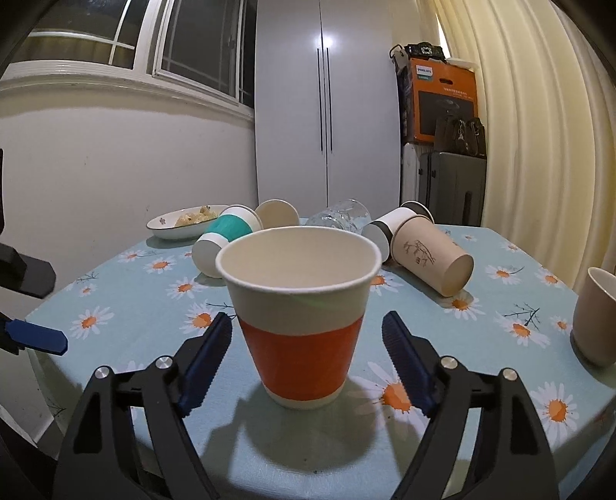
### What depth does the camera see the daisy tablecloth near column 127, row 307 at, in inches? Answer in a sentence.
It's roughly 8.1 inches from the lens.

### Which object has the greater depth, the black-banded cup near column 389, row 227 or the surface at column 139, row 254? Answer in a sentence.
The surface at column 139, row 254 lies farther out.

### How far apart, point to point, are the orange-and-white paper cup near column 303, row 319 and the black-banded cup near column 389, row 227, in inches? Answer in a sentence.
That's roughly 9.1 inches.

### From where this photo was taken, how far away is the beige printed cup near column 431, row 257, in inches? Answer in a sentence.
Its depth is about 8.5 inches.

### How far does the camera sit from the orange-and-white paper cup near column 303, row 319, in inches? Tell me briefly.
Depth: 3.2 inches.

